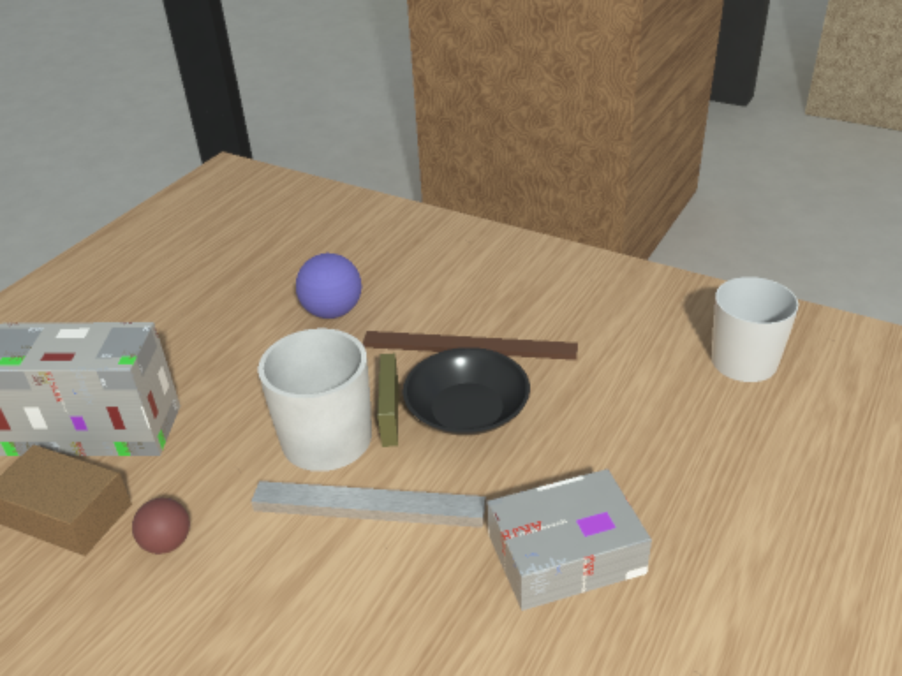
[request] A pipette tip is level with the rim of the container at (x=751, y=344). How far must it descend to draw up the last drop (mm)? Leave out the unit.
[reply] 68
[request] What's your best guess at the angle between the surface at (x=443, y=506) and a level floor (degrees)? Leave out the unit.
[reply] 2
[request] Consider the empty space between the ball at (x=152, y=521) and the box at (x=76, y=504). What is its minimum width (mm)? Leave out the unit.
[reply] 31
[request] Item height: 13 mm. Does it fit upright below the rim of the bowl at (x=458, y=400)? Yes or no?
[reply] Yes
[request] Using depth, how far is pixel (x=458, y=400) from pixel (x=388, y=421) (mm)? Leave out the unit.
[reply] 81
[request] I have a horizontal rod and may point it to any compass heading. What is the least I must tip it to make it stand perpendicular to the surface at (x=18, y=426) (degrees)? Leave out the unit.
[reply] 0
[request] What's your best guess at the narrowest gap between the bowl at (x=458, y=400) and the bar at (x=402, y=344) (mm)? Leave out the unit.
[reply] 33
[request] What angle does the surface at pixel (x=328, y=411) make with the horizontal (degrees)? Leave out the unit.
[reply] 88
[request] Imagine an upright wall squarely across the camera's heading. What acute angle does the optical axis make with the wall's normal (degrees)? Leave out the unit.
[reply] 38
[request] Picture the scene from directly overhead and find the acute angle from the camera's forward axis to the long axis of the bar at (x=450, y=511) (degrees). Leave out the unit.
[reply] 81
